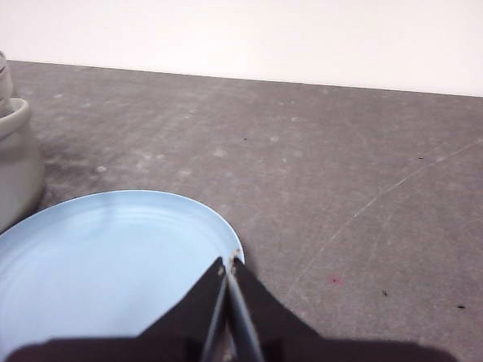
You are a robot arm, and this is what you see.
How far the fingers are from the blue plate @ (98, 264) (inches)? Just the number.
8.0
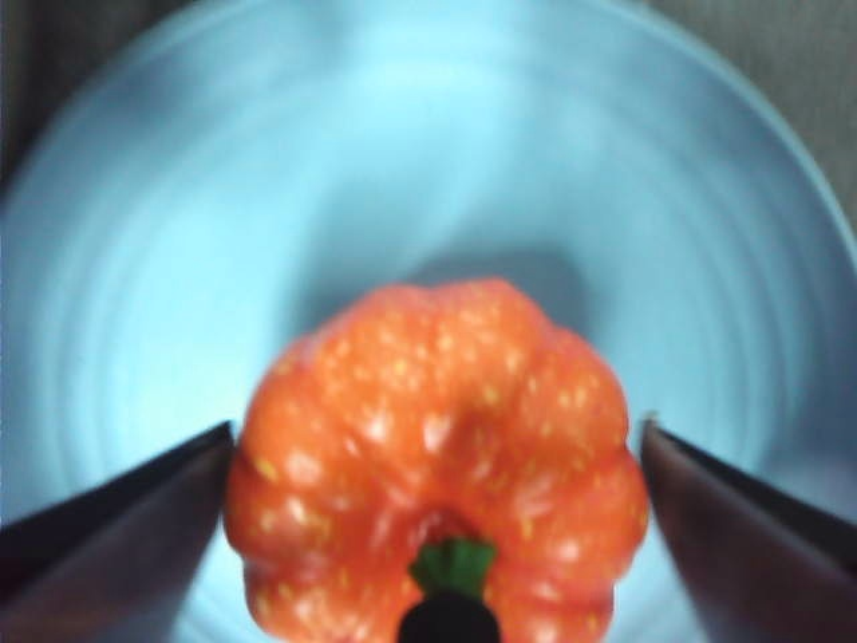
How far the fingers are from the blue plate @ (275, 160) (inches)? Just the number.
3.1
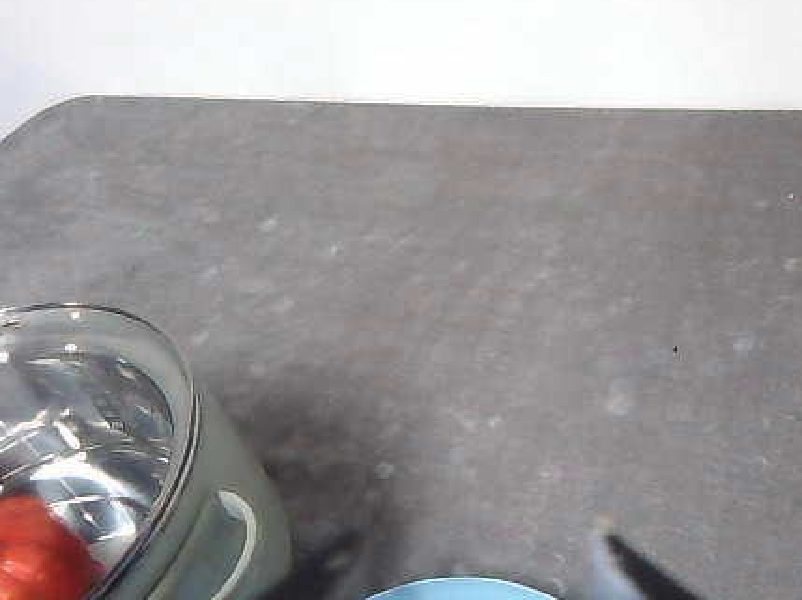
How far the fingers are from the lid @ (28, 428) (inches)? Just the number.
15.5
